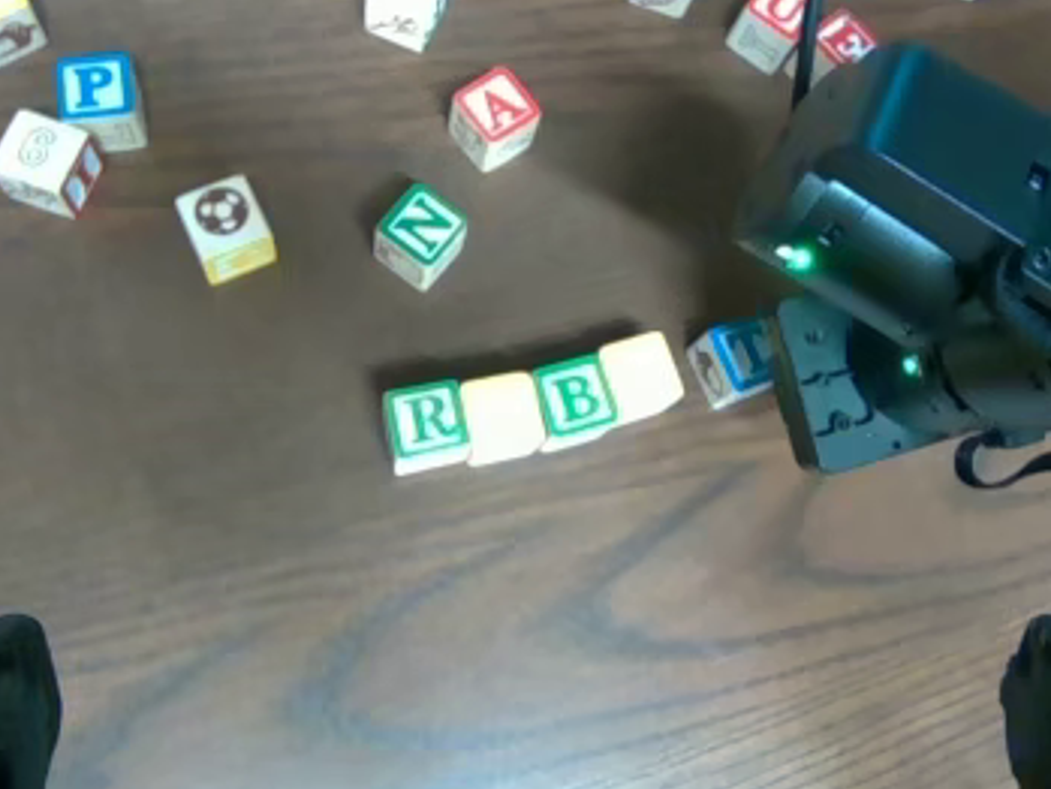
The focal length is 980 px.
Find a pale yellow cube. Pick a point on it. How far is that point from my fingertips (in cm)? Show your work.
Where the fingertips would meet: pixel (513, 674), depth ≈ 9.5 cm
Pale yellow cube: pixel (498, 399), depth ≈ 39.6 cm
Forward = object depth − fingertip depth = 39.6 − 9.5 = 30.1 cm
Right of the fingertips ≈ -0.9 cm
Down from the fingertips ≈ -0.5 cm
Distance = √(forward² + right² + down²) = √(30.1² + (-0.9)² + (-0.5)²) = 30.1 cm
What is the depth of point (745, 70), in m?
0.50
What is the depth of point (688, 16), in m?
0.51
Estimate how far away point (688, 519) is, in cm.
42.5
